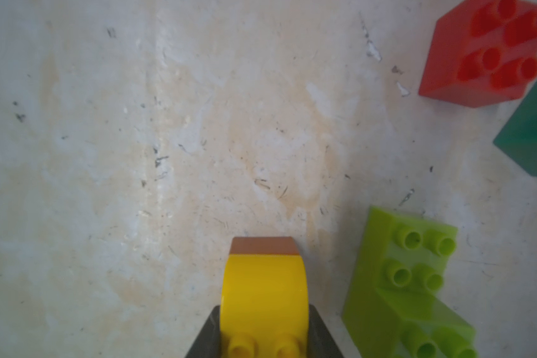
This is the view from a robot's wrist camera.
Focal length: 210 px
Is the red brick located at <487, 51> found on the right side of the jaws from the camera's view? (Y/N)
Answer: Y
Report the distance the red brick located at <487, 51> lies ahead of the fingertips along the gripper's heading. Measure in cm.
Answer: Estimated 3.1 centimeters.
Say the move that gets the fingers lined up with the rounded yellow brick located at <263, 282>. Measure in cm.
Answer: Move 0.1 centimeters to the left and 2.6 centimeters up to align with the rounded yellow brick located at <263, 282>.
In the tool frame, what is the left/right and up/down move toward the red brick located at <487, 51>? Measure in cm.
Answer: To center the red brick located at <487, 51> on the tool axis, the gripper moves 8.3 centimeters to the right and 9.6 centimeters up.
